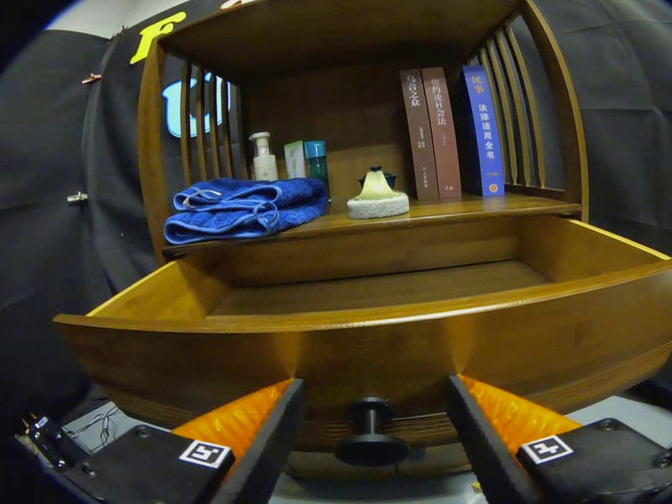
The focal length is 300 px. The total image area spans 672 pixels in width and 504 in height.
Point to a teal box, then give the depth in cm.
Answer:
(315, 159), 52.5 cm

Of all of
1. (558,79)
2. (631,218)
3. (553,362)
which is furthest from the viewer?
(631,218)

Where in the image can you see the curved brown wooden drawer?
(388, 349)

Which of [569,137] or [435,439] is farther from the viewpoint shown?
[569,137]

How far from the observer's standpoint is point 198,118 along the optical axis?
428mm

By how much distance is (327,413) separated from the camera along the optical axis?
140 mm

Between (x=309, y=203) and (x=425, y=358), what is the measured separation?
1.063ft

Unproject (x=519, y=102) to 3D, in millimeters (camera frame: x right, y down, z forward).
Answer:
(278, -279, 352)

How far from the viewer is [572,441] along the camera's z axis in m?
0.05

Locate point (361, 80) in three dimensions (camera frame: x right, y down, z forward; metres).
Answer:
(0.041, -0.441, 0.566)

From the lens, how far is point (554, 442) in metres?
0.05

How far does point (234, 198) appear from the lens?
35.4 centimetres

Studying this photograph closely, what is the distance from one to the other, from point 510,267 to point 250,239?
0.37 metres

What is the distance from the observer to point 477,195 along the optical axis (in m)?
0.45

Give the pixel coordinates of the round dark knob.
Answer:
(370, 433)

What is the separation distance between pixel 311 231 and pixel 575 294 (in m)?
0.25

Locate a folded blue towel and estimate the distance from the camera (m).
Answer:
(242, 207), 0.322 m

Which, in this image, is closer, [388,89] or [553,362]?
[553,362]

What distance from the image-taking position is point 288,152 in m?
0.56

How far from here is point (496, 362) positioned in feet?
0.40

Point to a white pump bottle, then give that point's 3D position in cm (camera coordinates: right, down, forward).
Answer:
(262, 159), at (-14.3, -20.0, 53.2)

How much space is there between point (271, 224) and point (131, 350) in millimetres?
199
